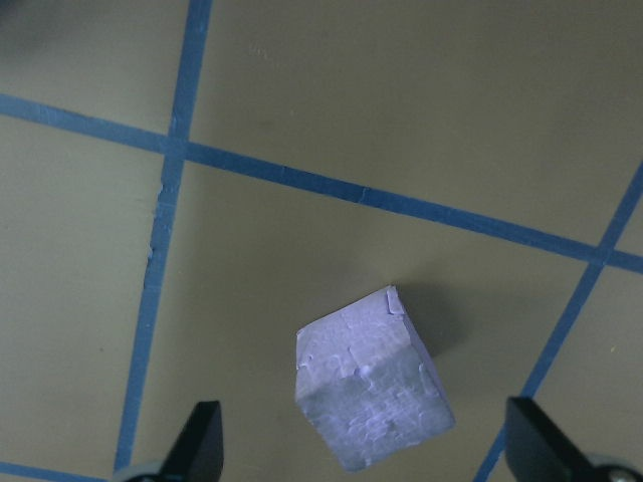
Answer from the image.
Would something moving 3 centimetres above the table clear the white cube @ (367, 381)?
no
